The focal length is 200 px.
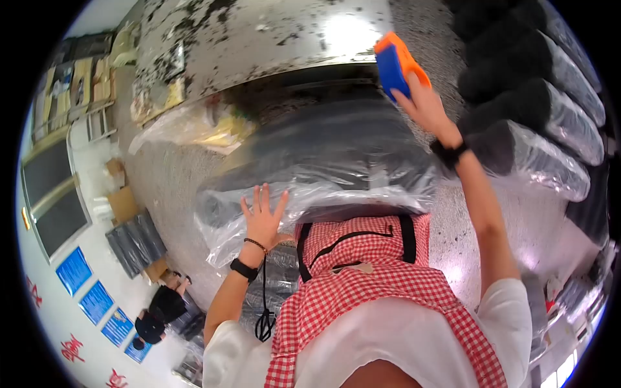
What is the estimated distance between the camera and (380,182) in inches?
17.36

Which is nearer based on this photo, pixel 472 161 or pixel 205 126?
pixel 472 161

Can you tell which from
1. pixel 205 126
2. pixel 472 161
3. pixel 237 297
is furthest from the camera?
pixel 205 126

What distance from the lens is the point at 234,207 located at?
0.49 metres

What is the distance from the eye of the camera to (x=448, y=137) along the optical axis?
0.27m

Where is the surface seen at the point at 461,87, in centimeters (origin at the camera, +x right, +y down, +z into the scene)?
(88.7, -71.0, 85.6)

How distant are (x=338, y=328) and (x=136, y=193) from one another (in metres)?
3.24

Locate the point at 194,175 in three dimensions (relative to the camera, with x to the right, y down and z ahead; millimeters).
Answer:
(-1161, -229, 1577)

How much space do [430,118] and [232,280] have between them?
0.48 m

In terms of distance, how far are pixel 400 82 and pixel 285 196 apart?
346mm

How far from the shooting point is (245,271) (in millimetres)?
379

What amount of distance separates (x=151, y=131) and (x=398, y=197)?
88.1 cm

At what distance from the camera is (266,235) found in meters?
0.43

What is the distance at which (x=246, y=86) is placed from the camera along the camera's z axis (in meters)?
1.12

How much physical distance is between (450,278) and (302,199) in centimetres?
192.1

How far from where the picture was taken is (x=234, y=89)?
1.15 meters

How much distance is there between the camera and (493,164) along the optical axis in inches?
18.83

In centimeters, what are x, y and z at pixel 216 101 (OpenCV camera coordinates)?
(-49.0, -47.1, 76.3)

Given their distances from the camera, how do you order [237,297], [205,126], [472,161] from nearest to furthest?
[472,161] → [237,297] → [205,126]

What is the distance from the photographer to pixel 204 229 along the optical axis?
55.4 cm

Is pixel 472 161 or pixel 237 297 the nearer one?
pixel 472 161

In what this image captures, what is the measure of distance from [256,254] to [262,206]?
11.4 centimetres
